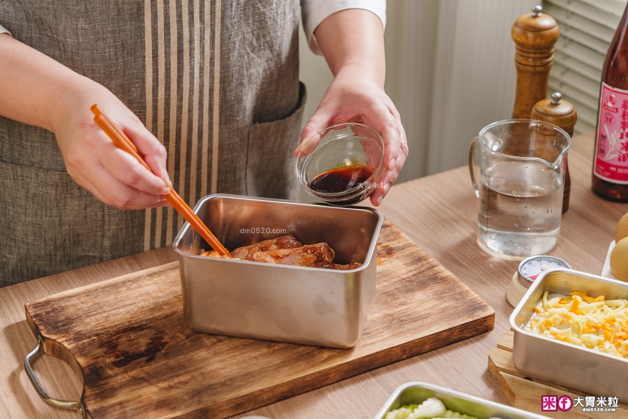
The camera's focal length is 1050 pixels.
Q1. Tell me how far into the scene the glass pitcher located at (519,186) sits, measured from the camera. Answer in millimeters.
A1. Around 1087 mm.

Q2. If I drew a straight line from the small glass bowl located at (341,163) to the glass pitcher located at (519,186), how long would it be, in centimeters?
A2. Around 19 cm.

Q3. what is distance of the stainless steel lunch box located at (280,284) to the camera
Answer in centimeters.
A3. Around 92 cm.

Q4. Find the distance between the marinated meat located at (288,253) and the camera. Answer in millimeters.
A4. Around 979 mm.

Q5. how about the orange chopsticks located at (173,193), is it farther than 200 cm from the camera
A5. No.

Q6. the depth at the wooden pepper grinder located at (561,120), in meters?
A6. Around 1.12 m.

